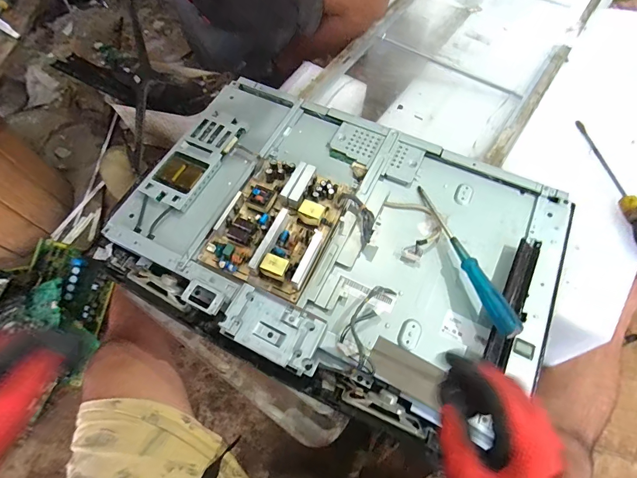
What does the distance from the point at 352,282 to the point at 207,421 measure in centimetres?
49.4

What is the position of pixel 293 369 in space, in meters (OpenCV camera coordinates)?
(-0.030, 0.159, 0.422)

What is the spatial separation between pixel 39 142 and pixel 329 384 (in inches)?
43.55

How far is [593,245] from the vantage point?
52.5 centimetres

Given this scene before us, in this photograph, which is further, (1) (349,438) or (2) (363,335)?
(1) (349,438)

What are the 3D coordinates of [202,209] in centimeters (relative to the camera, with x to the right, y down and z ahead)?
(-18.0, -4.6, 54.2)

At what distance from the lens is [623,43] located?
730mm

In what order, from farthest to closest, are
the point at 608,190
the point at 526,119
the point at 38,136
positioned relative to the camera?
the point at 38,136, the point at 526,119, the point at 608,190

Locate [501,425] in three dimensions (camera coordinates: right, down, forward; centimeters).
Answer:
(13.0, 13.2, 24.8)

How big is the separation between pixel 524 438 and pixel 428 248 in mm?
287

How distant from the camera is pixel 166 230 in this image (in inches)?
20.74

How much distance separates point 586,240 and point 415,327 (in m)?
0.315

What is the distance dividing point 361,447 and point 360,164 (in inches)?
20.81

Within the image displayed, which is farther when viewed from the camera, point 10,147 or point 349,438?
point 10,147

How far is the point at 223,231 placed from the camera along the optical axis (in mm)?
503

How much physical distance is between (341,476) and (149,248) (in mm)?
540

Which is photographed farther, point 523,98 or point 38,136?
point 38,136

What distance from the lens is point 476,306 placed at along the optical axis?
1.511ft

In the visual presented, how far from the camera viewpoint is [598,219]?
53.9cm

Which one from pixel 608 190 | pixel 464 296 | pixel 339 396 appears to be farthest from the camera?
pixel 608 190

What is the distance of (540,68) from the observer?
2.342ft

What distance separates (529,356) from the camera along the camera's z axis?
0.435m

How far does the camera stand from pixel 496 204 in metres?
0.530
